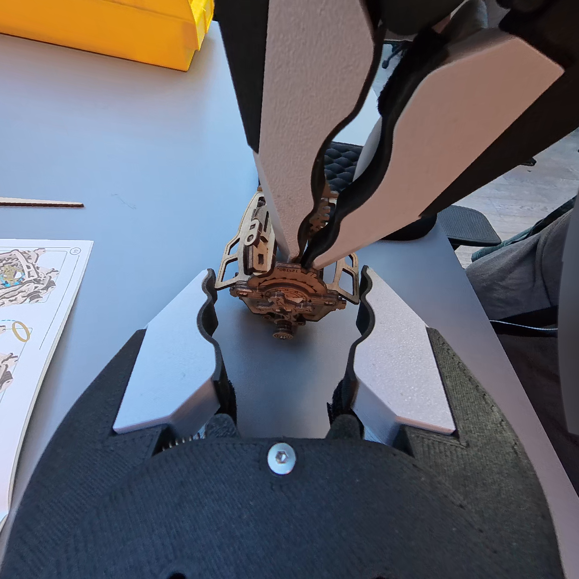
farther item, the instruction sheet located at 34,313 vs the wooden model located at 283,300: instruction sheet
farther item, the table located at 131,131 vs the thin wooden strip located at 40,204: table
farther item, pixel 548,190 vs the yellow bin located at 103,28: pixel 548,190
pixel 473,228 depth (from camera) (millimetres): 475
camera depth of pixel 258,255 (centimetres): 10.4
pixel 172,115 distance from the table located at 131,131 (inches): 2.0
